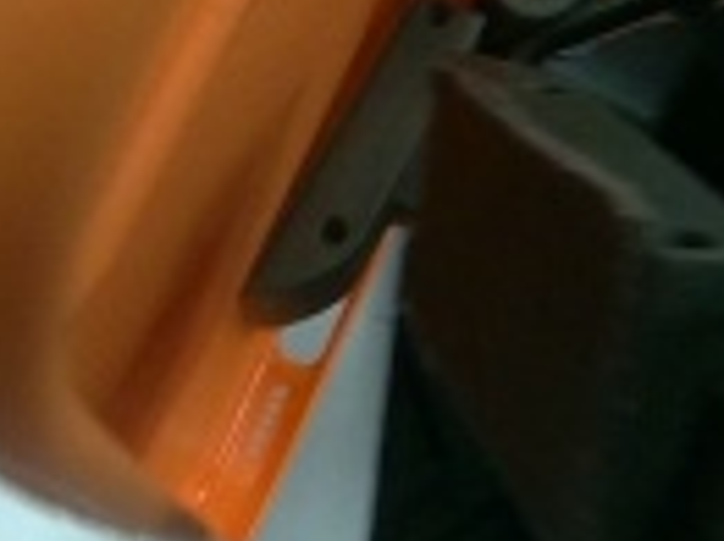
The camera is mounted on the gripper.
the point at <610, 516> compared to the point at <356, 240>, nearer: The point at <610, 516>.
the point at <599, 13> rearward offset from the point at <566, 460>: 5.3 cm.
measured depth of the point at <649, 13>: 15.1 cm.
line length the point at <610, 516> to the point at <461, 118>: 3.7 cm.
